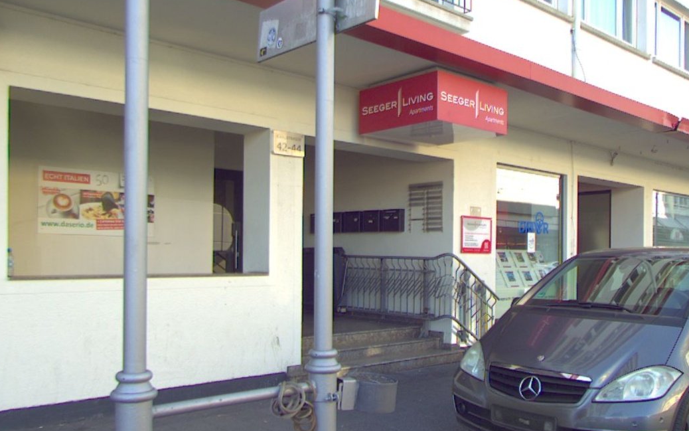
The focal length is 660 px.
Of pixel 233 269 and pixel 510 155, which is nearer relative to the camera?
pixel 233 269

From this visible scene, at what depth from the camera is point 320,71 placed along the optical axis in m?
2.88

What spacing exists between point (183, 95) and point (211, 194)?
103 inches

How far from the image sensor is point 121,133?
8078mm

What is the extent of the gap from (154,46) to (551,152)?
930cm

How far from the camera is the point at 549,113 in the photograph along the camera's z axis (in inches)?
370

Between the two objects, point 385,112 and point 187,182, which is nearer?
point 385,112

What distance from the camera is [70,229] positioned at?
761cm

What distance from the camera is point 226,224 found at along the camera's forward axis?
905cm

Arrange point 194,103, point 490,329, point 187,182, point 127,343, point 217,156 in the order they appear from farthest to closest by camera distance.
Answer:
point 187,182
point 217,156
point 194,103
point 127,343
point 490,329

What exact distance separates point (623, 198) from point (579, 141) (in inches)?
111

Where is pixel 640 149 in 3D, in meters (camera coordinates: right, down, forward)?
(5.65, -1.20, 12.57)

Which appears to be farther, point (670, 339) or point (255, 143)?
point (255, 143)

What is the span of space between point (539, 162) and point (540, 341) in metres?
6.29

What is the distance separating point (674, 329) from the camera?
4418 mm

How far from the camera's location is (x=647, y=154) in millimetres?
13010

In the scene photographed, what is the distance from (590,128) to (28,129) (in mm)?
8008

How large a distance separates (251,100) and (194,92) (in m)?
0.67

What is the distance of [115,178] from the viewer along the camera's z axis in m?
8.00

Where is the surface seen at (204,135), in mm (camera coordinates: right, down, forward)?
(-1847, -1004, 8804)

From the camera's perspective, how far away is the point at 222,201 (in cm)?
901

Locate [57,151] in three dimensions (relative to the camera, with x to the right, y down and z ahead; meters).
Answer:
(-3.25, -0.69, 7.59)

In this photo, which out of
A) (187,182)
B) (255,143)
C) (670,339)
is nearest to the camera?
(670,339)
